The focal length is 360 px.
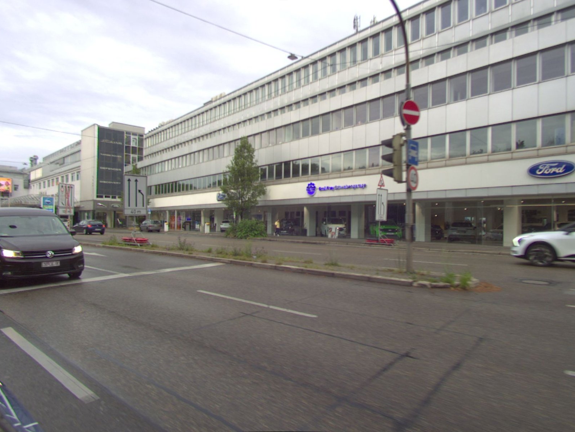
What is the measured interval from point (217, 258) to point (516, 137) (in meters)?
18.2

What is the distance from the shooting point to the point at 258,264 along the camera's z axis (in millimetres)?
10783

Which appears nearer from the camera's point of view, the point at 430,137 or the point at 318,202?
the point at 430,137

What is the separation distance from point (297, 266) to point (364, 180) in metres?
18.7

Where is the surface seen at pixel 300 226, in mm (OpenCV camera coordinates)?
(1710, 1296, 45816)

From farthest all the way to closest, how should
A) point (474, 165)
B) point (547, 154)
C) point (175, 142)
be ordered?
point (175, 142) > point (474, 165) > point (547, 154)

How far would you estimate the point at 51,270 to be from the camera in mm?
8436

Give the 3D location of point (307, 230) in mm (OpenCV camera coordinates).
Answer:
(2087, 1453, 37413)

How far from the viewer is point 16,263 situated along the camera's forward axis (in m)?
8.01

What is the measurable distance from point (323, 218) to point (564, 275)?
34.0 metres

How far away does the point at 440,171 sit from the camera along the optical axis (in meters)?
23.0

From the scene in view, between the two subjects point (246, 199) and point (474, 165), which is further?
point (246, 199)

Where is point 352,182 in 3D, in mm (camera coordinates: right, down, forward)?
(5136, -2601, 28512)

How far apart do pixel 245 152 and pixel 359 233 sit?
13.2 m

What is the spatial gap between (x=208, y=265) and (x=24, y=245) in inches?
189

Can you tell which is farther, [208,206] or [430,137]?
[208,206]

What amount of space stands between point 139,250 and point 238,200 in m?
18.7

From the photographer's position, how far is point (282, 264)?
1048 cm

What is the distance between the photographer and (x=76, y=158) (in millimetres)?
75550

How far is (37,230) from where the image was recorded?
9966mm

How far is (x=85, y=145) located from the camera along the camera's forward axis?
230 feet

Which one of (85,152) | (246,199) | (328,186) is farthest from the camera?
(85,152)

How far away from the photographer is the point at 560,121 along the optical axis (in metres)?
20.1
